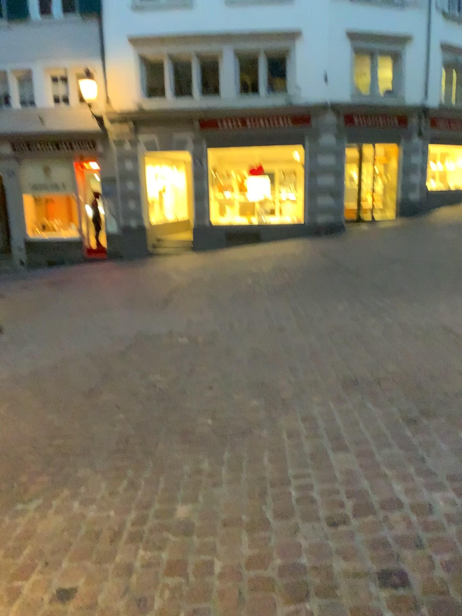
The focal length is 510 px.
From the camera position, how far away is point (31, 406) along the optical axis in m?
3.86

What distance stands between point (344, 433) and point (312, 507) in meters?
0.67

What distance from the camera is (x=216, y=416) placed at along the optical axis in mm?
3189

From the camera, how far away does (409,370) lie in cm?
347

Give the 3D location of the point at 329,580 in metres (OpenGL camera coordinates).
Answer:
(0.33, -0.93, -1.71)

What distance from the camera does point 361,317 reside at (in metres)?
4.98

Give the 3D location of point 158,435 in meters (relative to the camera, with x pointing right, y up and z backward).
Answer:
(-0.42, -0.80, -3.04)

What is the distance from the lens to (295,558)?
183cm

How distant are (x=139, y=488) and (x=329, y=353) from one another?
6.80ft

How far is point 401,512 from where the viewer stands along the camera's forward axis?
6.47 ft

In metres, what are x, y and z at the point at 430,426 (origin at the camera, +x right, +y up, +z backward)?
(1.04, -0.65, -2.64)

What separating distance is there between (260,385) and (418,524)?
1.81 metres

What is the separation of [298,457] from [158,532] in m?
0.78

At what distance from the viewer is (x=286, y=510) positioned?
6.96ft

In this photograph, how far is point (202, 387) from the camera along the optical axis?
3744mm

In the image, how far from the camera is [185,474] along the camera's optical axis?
2553mm

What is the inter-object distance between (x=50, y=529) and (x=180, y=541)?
2.08 ft
